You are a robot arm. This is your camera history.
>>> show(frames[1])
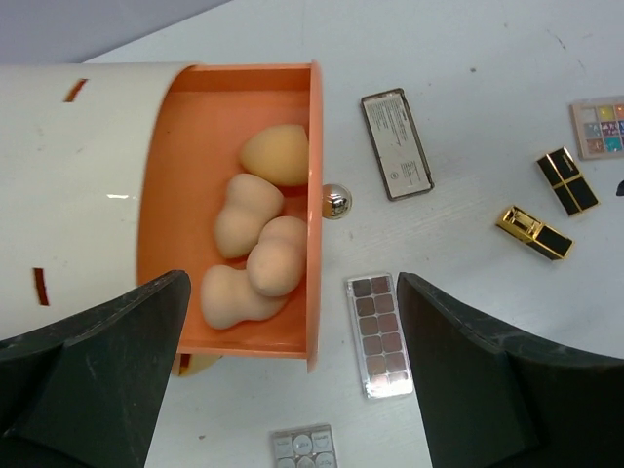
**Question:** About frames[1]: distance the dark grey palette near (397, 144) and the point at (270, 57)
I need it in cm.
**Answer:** 19.5 centimetres

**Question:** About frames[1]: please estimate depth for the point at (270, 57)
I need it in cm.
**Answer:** 48.0 centimetres

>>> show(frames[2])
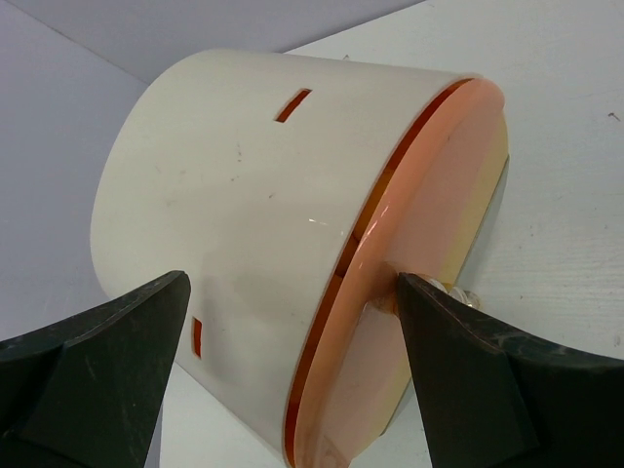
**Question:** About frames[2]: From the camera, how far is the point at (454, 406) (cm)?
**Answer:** 9.2 centimetres

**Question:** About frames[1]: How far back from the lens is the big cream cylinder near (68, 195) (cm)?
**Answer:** 20.1 centimetres

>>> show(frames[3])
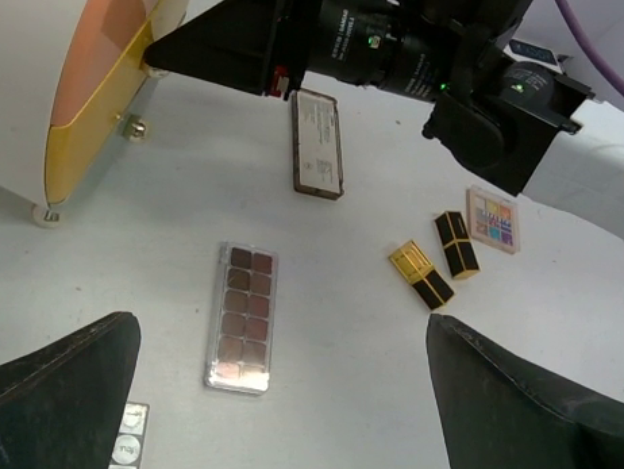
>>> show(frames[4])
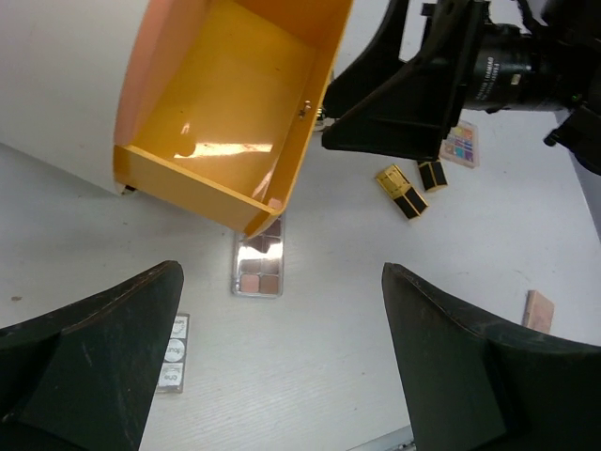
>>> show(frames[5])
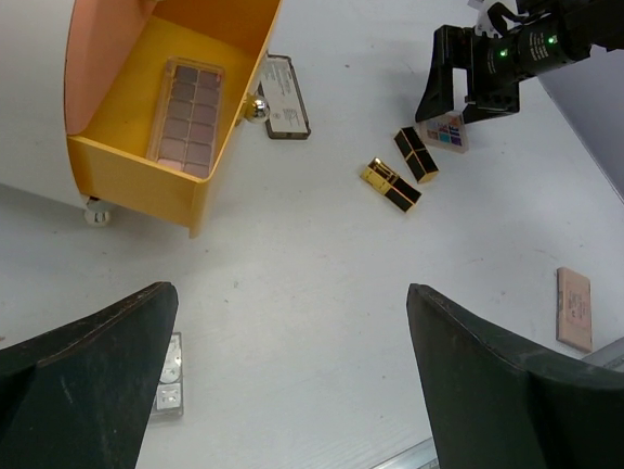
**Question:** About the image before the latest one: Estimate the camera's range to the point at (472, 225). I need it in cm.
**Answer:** 53.2 centimetres

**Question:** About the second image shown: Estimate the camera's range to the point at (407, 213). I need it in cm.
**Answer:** 13.9 centimetres

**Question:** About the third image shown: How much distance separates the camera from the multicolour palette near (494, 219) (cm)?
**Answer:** 65.7 centimetres

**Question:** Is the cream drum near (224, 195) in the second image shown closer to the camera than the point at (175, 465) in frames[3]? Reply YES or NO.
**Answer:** YES

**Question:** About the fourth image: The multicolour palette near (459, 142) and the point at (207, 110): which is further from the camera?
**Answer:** The multicolour palette near (459, 142)

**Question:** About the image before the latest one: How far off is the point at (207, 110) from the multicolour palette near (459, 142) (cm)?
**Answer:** 41.7 centimetres

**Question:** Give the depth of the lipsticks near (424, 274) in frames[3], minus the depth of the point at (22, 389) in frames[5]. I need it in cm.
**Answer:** 47.3 centimetres

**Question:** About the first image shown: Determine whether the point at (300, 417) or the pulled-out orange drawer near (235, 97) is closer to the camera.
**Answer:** The pulled-out orange drawer near (235, 97)

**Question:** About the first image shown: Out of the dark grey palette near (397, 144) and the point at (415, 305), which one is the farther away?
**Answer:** The dark grey palette near (397, 144)

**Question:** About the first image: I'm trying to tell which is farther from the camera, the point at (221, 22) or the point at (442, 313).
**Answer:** The point at (221, 22)

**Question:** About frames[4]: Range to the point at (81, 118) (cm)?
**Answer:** 19.1 centimetres

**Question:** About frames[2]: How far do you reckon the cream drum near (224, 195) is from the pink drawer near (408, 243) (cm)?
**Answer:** 8.2 centimetres

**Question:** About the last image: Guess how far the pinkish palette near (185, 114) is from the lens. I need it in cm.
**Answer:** 35.7 centimetres

